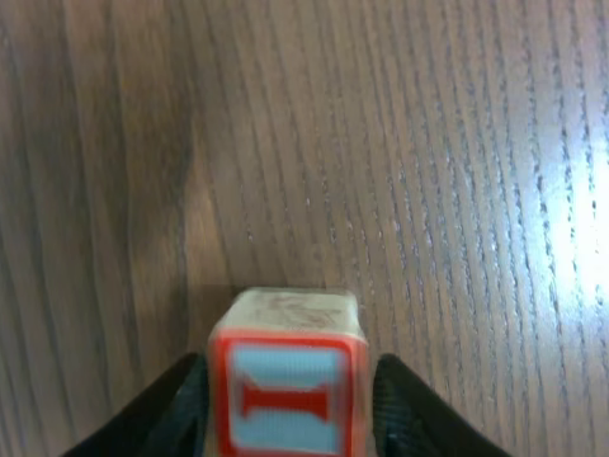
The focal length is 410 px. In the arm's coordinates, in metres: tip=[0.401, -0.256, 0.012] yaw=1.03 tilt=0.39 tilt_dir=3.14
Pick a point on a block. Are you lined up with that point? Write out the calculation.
Block: at (288, 354)
Spot straight below the gripper: (283, 374)
Gap right in the picture: about 0.004 m
Gap up in the picture: about 0.011 m
Picture right, in the arm's axes = (cos(yaw), sin(yaw)) = (cos(1.03), sin(1.03)) = (0.515, 0.857)
Picture up, in the arm's axes = (-sin(yaw), cos(yaw)) = (-0.857, 0.515)
Move = gap right * picture right + gap up * picture up = 0.004 * (0.515, 0.857) + 0.011 * (-0.857, 0.515) = (-0.007, 0.009) m
Target = tip + move = (0.401, -0.256) + (-0.007, 0.009) = (0.394, -0.247) m
Length of the move = sqrt((-0.007)^2 + 0.009^2) = 0.011 m
Lined up (within 0.02 m)? 0.011 < 0.02, so yes
